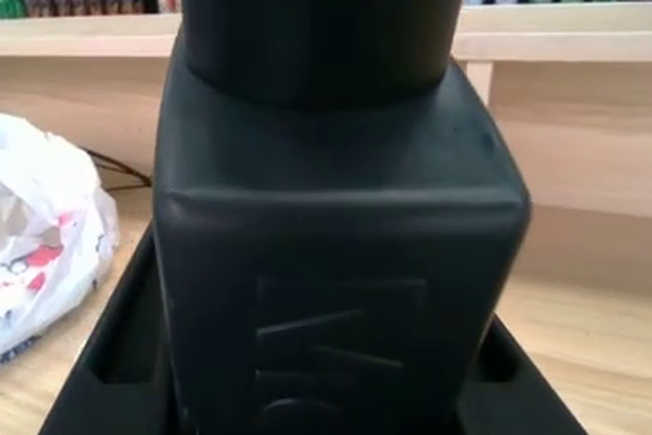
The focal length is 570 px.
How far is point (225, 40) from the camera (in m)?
0.06
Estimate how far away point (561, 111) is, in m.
0.47
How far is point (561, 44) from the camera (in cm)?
37.2
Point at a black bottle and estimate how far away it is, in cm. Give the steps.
Position in the image: (344, 202)
Edge pixels: (154, 225), (525, 225)
Size in the image = 525 − 154 = 371 px
Actual size ≈ 3.6 cm
Distance = focal length × actual size ÷ size in the image = 570 × 3.6 ÷ 371 = 5.5 cm
